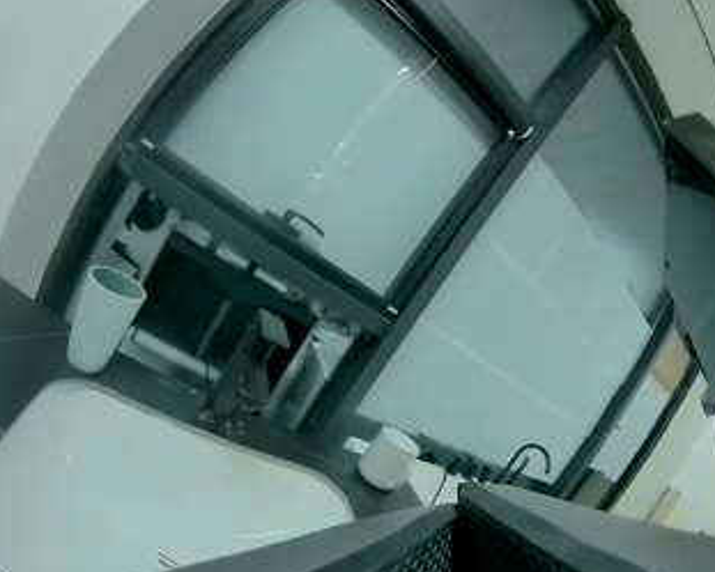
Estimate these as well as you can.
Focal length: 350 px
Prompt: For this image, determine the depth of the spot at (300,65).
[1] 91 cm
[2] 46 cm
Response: [1] 91 cm

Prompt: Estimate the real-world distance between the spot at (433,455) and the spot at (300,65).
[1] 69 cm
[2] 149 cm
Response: [2] 149 cm

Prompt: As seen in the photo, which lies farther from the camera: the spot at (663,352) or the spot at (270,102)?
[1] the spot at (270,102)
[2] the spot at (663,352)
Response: [2] the spot at (663,352)

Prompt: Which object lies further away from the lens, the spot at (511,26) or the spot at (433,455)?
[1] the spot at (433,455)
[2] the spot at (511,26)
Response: [1] the spot at (433,455)

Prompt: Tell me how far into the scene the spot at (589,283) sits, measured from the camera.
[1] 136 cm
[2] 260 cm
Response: [1] 136 cm

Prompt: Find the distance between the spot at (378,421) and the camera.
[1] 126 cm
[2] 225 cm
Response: [1] 126 cm

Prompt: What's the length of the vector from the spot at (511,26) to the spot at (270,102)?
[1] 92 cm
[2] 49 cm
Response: [1] 92 cm

